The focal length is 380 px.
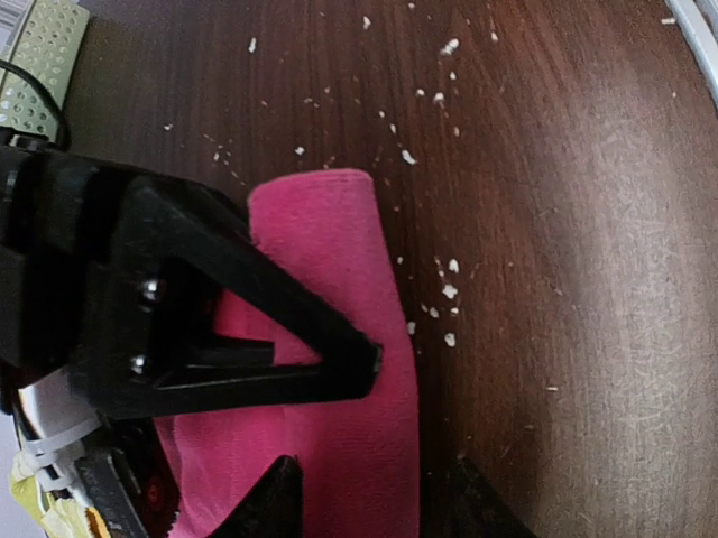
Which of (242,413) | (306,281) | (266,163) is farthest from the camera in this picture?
(266,163)

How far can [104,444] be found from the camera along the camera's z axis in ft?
0.339

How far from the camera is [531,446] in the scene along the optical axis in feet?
0.334

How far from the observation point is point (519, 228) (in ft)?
0.351

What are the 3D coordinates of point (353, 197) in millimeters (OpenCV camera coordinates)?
(-4, -22, 99)

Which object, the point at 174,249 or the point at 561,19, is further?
the point at 561,19

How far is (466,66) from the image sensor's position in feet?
0.377

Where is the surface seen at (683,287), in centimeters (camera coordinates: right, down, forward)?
(9.3, 0.2, 8.4)

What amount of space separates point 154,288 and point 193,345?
0.035 meters

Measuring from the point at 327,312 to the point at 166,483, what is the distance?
0.111 meters

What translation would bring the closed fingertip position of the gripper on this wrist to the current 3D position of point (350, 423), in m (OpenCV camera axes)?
(-0.006, -0.013, 0.007)

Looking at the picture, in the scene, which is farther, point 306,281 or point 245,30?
point 245,30

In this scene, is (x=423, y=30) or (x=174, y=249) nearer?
(x=174, y=249)

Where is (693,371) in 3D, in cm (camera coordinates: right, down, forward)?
(9.7, 2.7, 8.1)

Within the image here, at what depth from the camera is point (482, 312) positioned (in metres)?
0.111

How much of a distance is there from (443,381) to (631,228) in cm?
7.5

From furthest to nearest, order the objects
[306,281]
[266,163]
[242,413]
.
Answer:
1. [266,163]
2. [242,413]
3. [306,281]

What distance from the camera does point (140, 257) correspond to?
0.253 ft

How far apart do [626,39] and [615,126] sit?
3.6 centimetres

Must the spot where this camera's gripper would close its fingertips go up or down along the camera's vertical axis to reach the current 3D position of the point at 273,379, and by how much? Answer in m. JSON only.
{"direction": "up", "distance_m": 0.027}

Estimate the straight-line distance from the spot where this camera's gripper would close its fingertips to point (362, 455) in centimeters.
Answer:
0.7

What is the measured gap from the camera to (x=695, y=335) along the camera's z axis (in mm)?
82

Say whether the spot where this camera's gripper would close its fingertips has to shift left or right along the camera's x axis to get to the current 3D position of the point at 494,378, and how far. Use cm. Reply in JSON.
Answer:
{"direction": "right", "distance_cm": 3.7}

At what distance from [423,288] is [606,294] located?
5.7 centimetres

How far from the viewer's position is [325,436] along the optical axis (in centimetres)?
9.9

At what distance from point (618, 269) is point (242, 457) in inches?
5.44

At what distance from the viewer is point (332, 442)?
99mm
